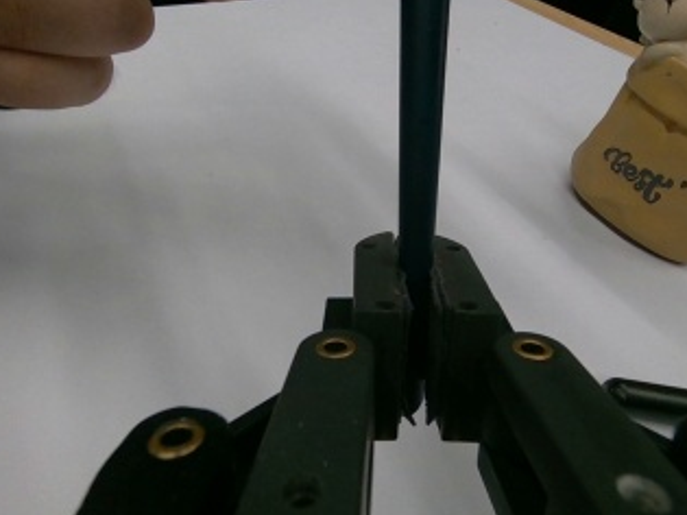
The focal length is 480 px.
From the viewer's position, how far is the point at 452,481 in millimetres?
138

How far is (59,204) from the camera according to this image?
21.8 cm

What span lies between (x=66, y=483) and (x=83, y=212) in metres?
0.121

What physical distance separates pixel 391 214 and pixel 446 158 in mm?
61

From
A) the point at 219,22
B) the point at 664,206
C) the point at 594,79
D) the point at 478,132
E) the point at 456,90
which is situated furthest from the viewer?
the point at 219,22

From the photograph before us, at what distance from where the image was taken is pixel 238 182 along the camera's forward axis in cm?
23.6

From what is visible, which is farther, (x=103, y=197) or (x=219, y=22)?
(x=219, y=22)

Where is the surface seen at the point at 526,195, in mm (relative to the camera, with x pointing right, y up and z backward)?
(94, 32, -239)

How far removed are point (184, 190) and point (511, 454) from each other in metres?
0.201

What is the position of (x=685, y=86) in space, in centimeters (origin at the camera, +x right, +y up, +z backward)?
(13.0, 6.5, -17.3)

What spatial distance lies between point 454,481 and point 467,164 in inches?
6.66

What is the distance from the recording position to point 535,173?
25.3cm

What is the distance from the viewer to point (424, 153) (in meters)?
0.070

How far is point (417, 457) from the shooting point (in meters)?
0.143

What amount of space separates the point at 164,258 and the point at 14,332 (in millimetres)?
56

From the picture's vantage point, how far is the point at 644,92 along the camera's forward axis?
188mm

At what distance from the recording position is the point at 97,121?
267 mm

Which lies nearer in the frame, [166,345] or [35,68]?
[35,68]

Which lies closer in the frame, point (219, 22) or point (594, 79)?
point (594, 79)

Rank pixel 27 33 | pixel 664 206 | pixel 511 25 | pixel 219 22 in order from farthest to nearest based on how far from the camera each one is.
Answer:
pixel 511 25
pixel 219 22
pixel 664 206
pixel 27 33

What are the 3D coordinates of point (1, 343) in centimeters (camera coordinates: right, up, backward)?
(-11.7, -3.0, -16.7)

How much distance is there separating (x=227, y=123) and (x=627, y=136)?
204 mm

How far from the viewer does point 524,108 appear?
12.09 inches
